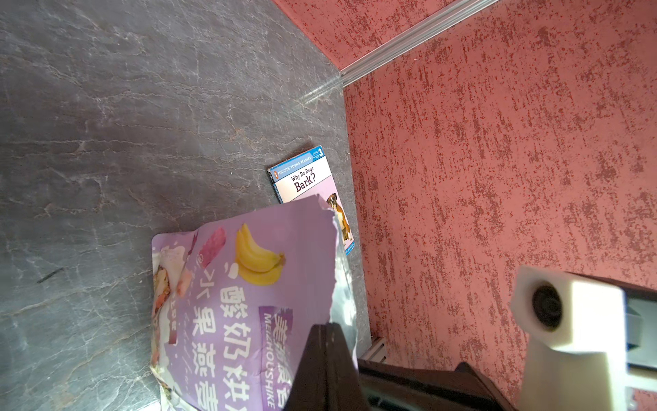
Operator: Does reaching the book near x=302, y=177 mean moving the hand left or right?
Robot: left
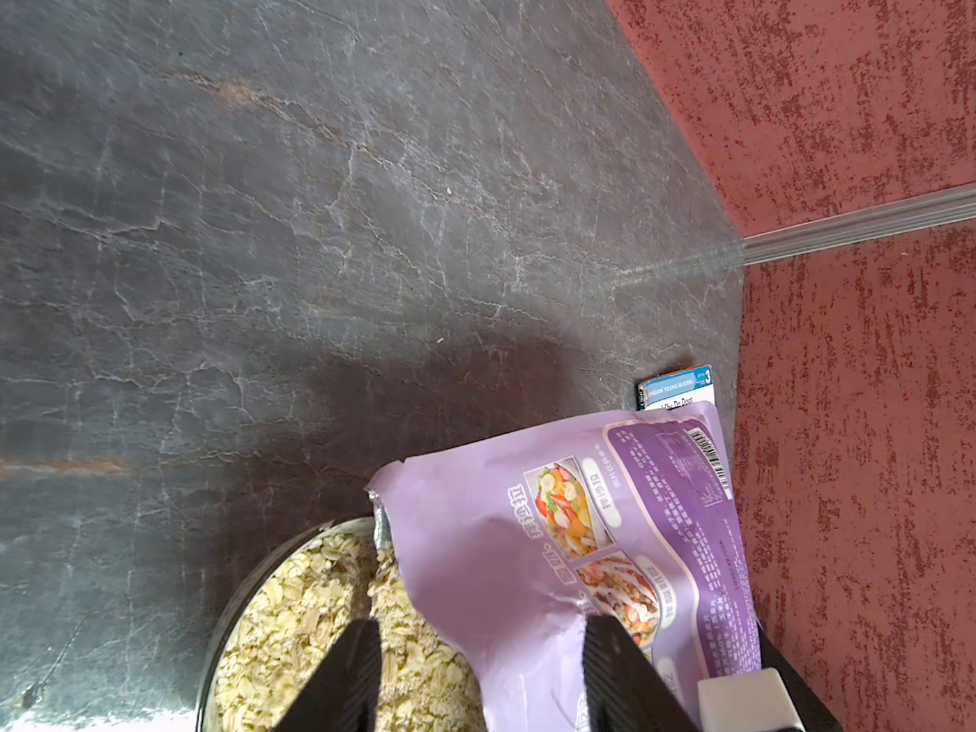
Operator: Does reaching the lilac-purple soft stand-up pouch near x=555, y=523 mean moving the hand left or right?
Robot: right
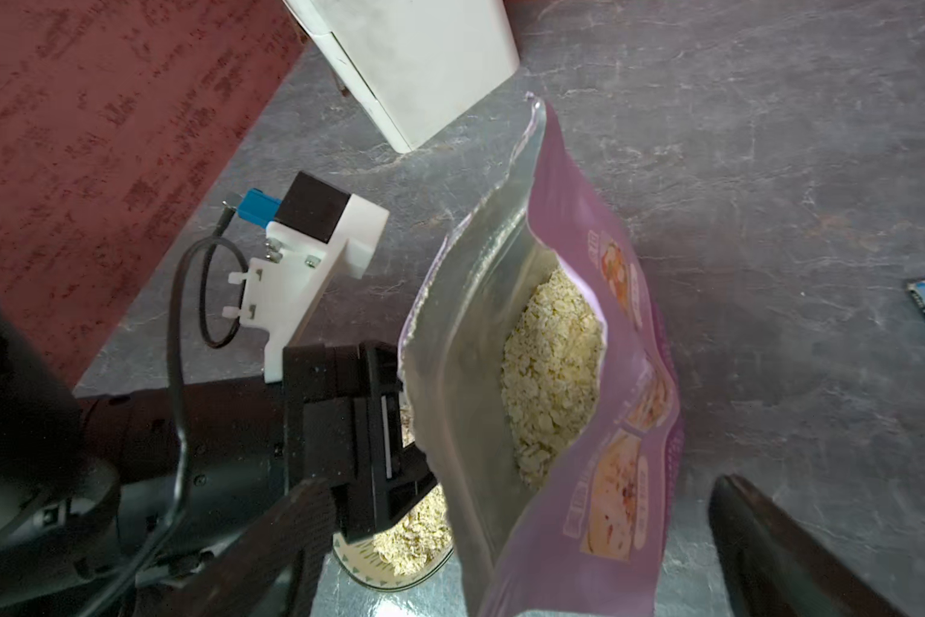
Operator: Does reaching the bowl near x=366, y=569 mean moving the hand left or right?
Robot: left
